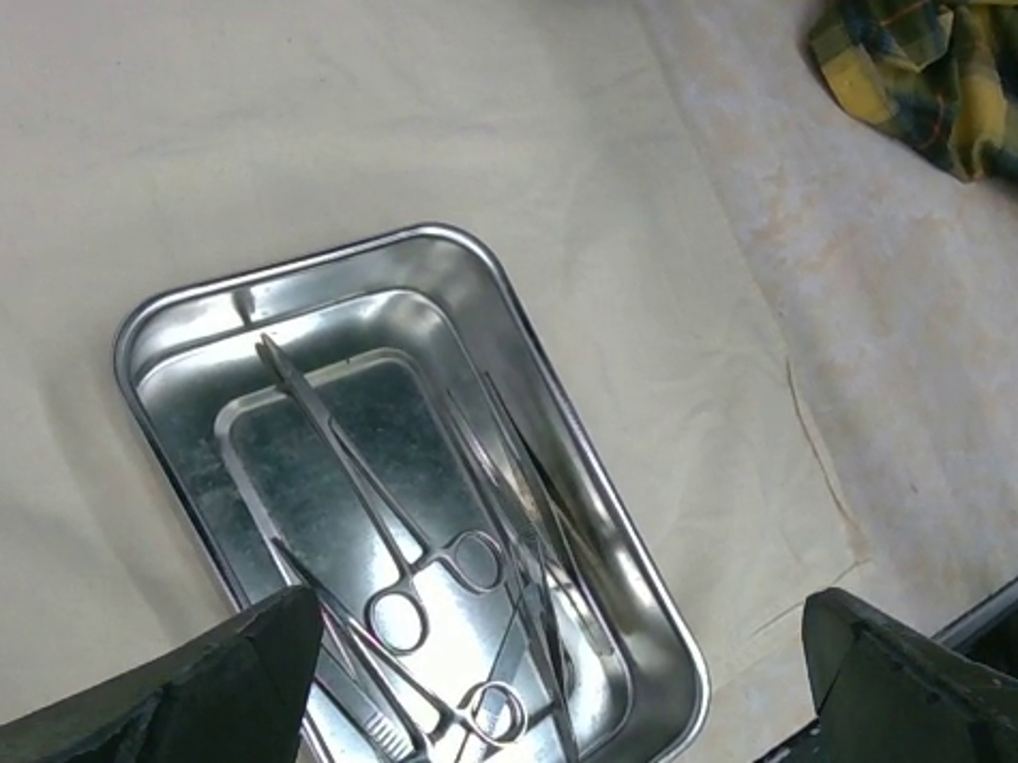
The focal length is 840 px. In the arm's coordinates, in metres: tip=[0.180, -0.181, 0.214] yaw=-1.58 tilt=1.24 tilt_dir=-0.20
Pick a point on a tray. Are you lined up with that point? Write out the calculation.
Tray: pixel (401, 320)
Where the gripper would land, going straight down: (315, 697)
Gap right in the image ≈ 0.021 m
Gap up in the image ≈ 0.164 m
Image right, in the arm's axes = (cos(yaw), sin(yaw)) = (cos(-1.58), sin(-1.58)) = (-0.009, -1.000)
Image up, in the arm's axes = (-sin(yaw), cos(yaw)) = (1.000, -0.009)
Move = gap right · image right + gap up · image up = 0.021 · (-0.009, -1.000) + 0.164 · (1.000, -0.009) = (0.164, -0.022) m
New position = tip + move = (0.180, -0.181) + (0.164, -0.022) = (0.344, -0.203) m
Distance to move = √(0.164² + (-0.022)²) = 0.165 m
Lined up (within 0.02 m)? 0.165 ≥ 0.02, so no
